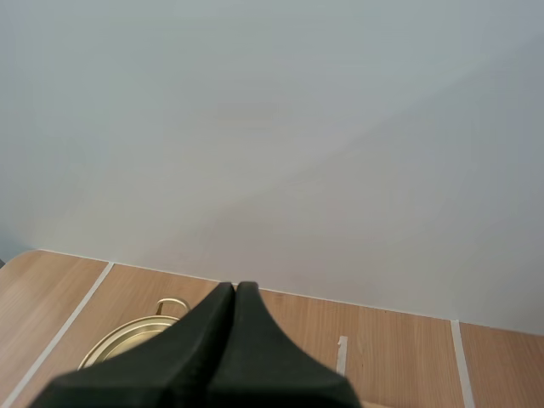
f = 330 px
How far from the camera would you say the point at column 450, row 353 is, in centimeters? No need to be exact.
around 47 cm
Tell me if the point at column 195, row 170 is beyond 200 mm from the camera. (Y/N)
Y
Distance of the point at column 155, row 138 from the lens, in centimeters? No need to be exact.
around 41 cm
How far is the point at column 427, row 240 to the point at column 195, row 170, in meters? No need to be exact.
around 0.31 m
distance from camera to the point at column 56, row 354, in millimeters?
around 507 mm
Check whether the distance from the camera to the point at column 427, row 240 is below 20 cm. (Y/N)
N
